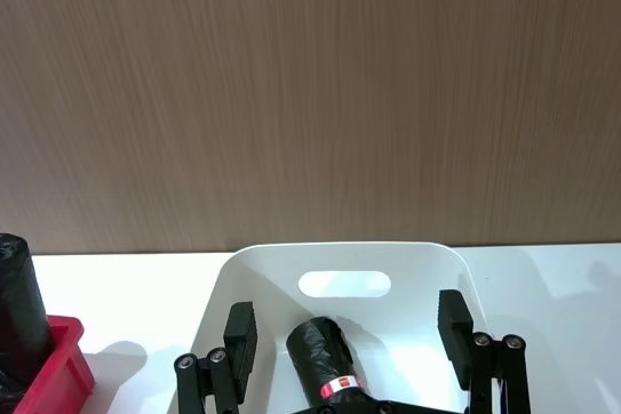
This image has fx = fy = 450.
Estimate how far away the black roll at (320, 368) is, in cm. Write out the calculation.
Real span ≈ 4.5 cm
Endpoints: (300, 378), (350, 355)
Span in the image = √((350 - 300)² + (378 - 355)²) = 55 px
Depth = focal length × real span / span in the image = 450 × 4.5 / 55 = 36.8 cm
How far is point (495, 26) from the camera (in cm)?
41.0
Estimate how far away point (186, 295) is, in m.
0.497
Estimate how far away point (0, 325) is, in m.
0.322
